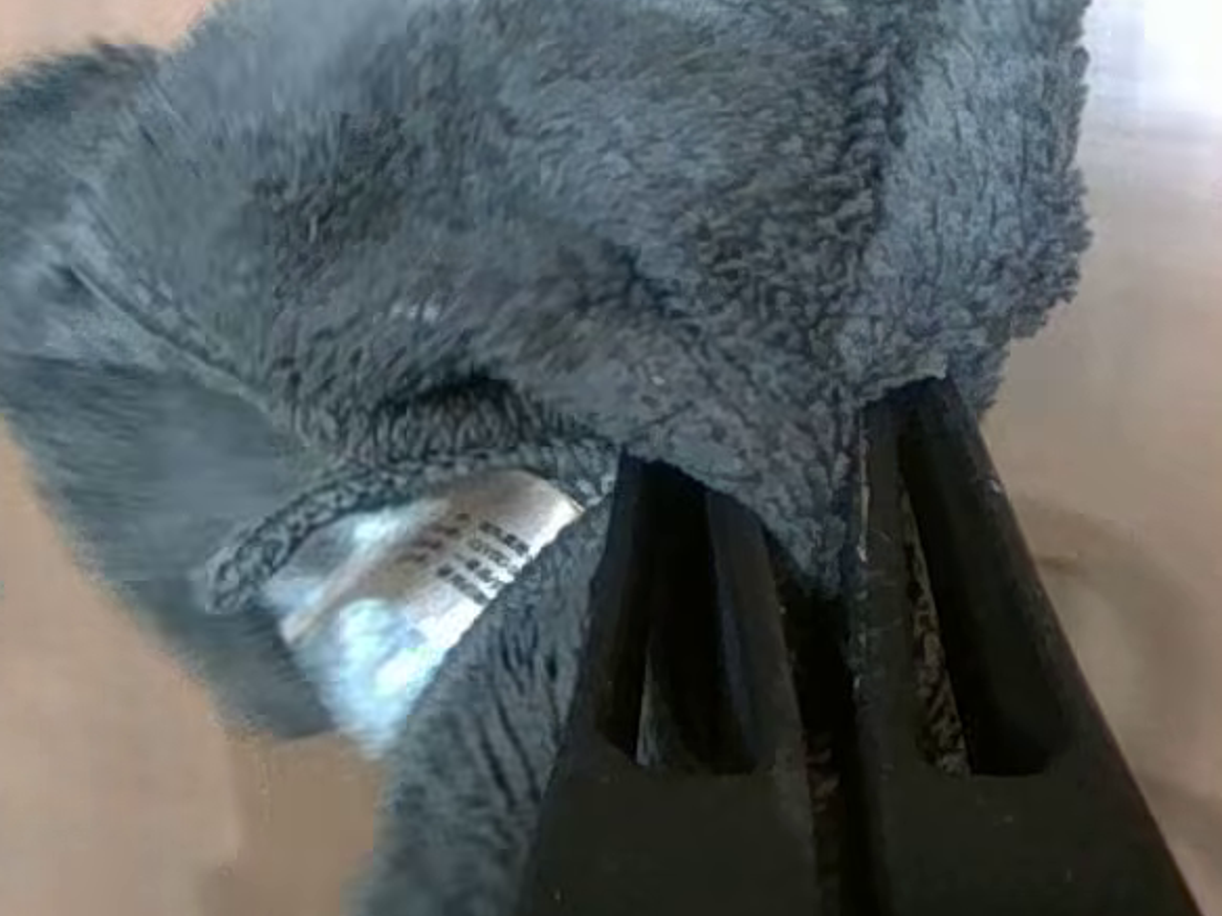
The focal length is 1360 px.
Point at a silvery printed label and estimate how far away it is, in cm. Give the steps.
Position in the image: (413, 587)
Opposite edges: (348, 522), (472, 626)
Apparent span = sqrt((472 - 348)^2 + (626 - 522)^2) = 162 px
Physical span ≈ 1.5 cm
Distance from the camera = focal length * physical span / apparent span = 1360 * 1.5 / 162 = 12.6 cm
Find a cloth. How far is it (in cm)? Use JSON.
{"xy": [594, 164], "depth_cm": 11.1}
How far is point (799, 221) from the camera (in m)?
0.110
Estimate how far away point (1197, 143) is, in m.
0.128
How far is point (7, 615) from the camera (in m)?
0.159
